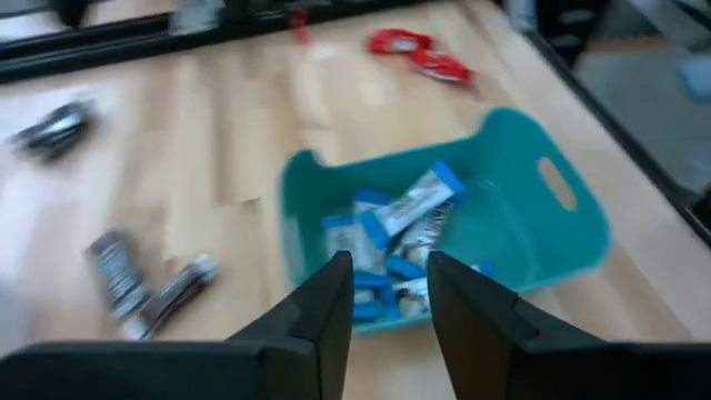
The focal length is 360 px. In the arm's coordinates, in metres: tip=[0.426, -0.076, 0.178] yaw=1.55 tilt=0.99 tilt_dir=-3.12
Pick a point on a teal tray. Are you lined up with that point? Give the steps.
Teal tray: at (512, 228)
Where the gripper would land, going straight down: (389, 380)
Error right in the image ≈ 0.111 m
Error up in the image ≈ 0.117 m
Image right, in the arm's axes = (cos(yaw), sin(yaw)) = (cos(1.55), sin(1.55)) = (0.021, 1.000)
Image up, in the arm's axes = (-sin(yaw), cos(yaw)) = (-1.000, 0.021)
Move = error right × image right + error up × image up = 0.111 × (0.021, 1.000) + 0.117 × (-1.000, 0.021) = (-0.115, 0.113) m
Target = tip + move = (0.426, -0.076) + (-0.115, 0.113) = (0.311, 0.037) m
Distance to move = √((-0.115)² + 0.113²) = 0.161 m
Lined up (within 0.02 m)? 0.161 ≥ 0.02, so no
